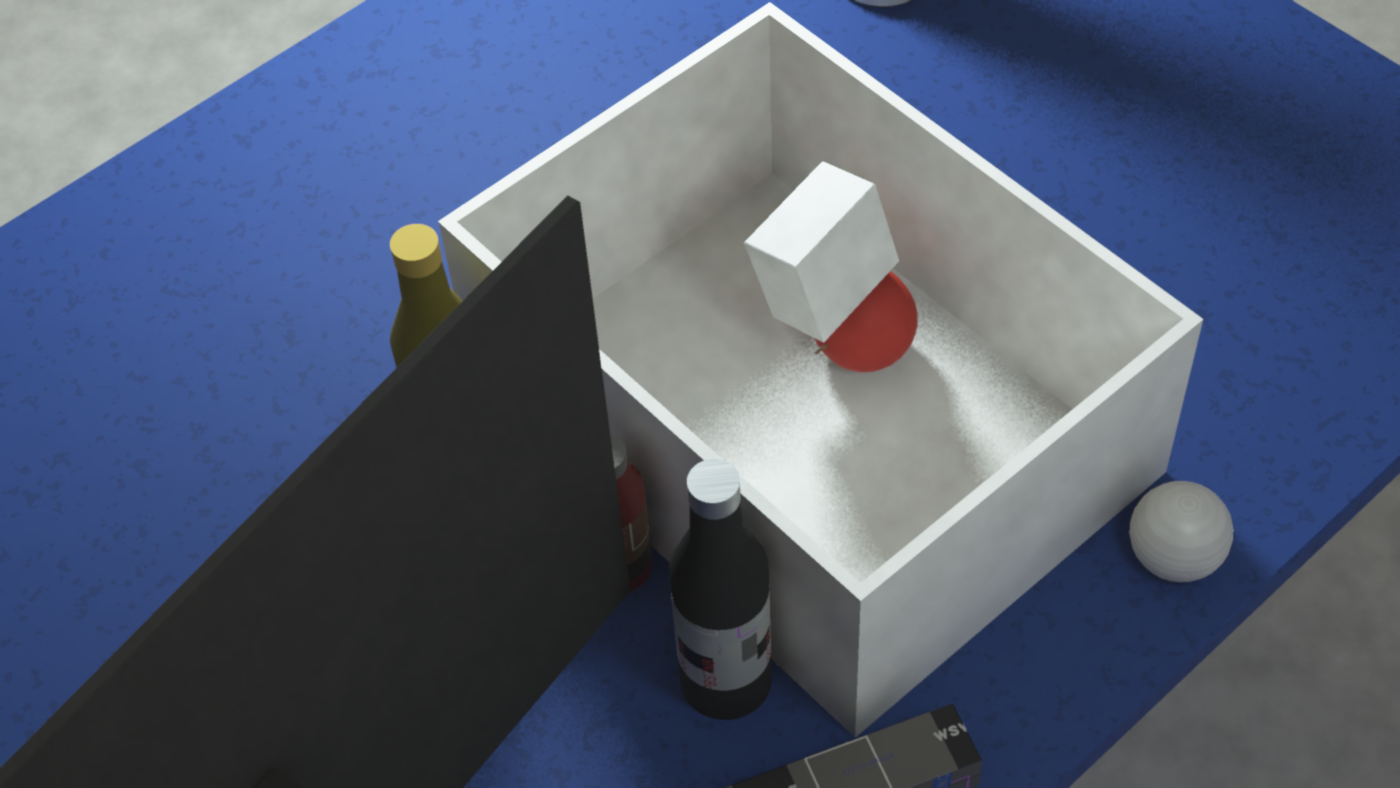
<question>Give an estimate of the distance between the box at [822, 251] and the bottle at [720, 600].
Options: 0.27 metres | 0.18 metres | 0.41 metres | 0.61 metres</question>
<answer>0.27 metres</answer>
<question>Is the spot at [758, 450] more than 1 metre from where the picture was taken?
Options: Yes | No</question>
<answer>Yes</answer>
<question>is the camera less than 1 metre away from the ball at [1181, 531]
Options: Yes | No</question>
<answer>No</answer>
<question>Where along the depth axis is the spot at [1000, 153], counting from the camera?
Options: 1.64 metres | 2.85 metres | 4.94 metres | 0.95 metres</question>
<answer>1.64 metres</answer>
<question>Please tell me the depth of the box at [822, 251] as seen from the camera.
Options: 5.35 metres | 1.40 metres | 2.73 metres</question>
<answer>1.40 metres</answer>
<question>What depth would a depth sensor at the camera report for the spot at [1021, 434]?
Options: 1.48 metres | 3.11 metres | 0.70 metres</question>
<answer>1.48 metres</answer>
